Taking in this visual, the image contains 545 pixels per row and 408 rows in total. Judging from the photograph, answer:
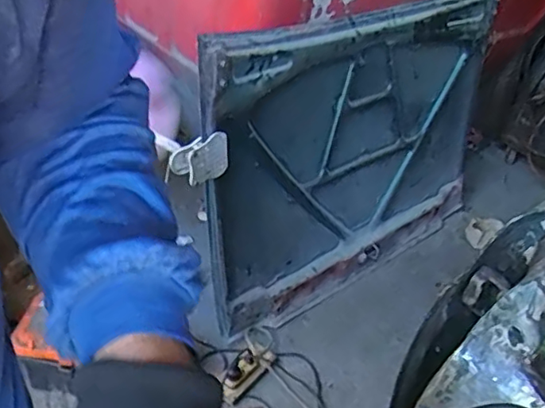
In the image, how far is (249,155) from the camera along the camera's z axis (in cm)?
147.4

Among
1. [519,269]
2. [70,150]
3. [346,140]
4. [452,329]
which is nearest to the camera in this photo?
[70,150]

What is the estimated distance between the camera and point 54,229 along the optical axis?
335mm

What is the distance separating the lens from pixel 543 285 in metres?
0.507

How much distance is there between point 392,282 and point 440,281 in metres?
0.165

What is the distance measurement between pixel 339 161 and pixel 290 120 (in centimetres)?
30.7

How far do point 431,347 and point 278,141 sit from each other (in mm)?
922

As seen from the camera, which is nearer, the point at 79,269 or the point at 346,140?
the point at 79,269

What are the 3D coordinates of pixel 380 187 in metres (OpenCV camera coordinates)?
(0.382, -0.057, 2.050)

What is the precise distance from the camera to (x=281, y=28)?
138.2cm

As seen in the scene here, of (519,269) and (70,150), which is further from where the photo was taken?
(519,269)

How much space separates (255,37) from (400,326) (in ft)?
3.437

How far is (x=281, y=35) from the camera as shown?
138.5 centimetres

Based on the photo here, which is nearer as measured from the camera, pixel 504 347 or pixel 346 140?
pixel 504 347

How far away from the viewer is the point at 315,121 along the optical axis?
1595 mm

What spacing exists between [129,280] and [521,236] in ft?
1.514

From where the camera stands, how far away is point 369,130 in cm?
181.5

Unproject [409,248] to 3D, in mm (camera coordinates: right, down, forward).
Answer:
(523, 168, 2219)

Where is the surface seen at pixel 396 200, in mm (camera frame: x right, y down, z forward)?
(455, -13, 2141)

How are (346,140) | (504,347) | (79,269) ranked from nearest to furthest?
(79,269) → (504,347) → (346,140)

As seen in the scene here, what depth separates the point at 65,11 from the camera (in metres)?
0.279

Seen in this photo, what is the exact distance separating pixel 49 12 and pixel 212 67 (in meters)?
1.011

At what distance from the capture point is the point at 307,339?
1.791m
